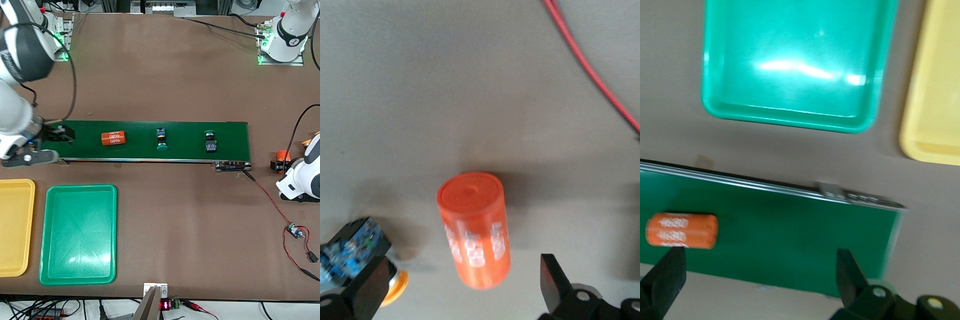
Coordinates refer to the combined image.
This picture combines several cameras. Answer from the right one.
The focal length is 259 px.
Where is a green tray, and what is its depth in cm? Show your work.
Pixel: (798, 59)
Edge pixels: (702, 61), (884, 66)
Span in pixels = √((884 - 702)² + (66 - 61)²) = 182 px
Real span ≈ 25.2 cm
Distance = focal length × real span / span in pixels = 259 × 25.2 / 182 = 35.9 cm
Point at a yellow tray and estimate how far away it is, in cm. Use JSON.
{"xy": [958, 87], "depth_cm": 37.1}
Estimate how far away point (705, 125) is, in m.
0.403
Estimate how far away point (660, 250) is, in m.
0.380
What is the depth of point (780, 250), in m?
0.370
